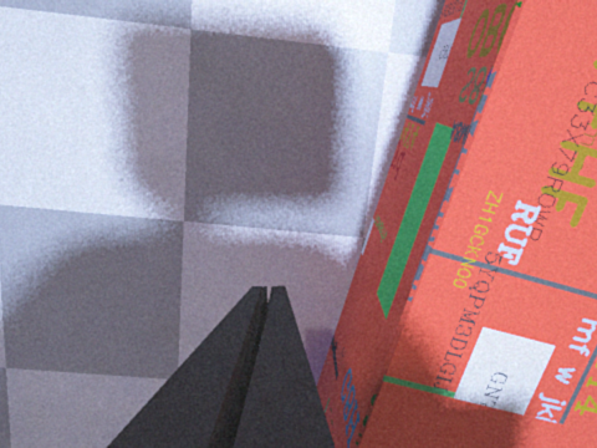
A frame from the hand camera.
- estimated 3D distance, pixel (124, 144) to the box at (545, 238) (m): 0.10
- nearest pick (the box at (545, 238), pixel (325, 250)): box at (545, 238)
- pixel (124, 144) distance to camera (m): 0.13
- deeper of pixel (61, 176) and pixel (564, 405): pixel (61, 176)
